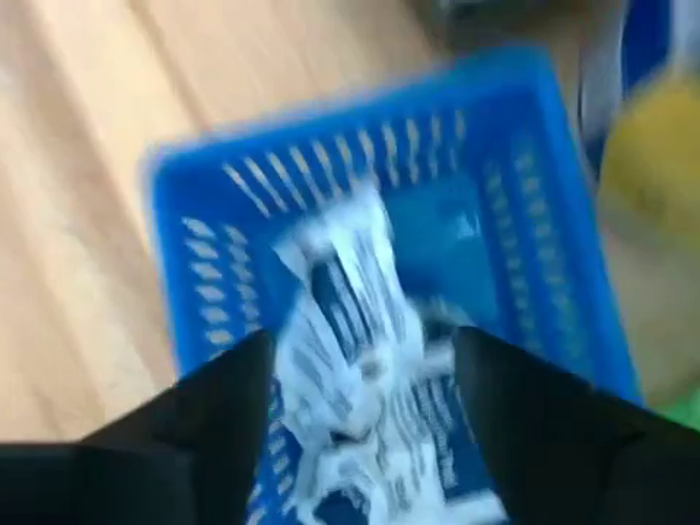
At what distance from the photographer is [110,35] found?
190 mm

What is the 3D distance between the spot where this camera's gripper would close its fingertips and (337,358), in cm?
5.1

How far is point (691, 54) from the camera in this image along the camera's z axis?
108 millimetres

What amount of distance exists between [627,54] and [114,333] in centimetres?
19.5

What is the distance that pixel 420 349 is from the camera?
0.516ft

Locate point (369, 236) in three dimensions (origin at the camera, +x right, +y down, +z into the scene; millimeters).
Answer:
(6, -8, 154)

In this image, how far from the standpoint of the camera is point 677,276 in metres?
0.170

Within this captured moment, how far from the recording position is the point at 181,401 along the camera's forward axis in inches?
2.66

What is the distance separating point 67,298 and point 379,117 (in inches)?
5.82

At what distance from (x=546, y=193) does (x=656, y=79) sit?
0.116 ft

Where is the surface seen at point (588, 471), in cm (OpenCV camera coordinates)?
(3.1, 2.7, 6.3)

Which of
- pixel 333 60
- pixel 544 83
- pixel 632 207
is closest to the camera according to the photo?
pixel 544 83

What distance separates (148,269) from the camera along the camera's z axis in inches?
7.27

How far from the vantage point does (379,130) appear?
0.134 metres

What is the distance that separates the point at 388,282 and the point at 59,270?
0.449 ft

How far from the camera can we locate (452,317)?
0.170 m

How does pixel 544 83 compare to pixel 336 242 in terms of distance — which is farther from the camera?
pixel 336 242

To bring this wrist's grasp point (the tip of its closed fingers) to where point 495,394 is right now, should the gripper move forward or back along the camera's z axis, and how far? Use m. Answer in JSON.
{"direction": "back", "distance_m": 0.022}

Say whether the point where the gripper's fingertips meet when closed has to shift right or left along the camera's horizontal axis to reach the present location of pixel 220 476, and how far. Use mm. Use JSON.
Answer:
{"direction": "left", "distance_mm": 21}

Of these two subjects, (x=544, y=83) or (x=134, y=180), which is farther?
(x=134, y=180)

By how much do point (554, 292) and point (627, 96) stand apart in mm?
54

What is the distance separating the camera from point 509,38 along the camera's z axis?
17.9 centimetres

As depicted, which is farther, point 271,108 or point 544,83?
point 271,108

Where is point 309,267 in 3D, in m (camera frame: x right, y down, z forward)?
(-0.014, 0.002, 0.161)

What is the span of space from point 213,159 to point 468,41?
10.9cm

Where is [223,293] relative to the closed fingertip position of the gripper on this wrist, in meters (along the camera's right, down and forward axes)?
(-0.043, -0.009, 0.040)

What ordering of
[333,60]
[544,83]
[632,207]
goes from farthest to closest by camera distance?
[333,60] → [632,207] → [544,83]
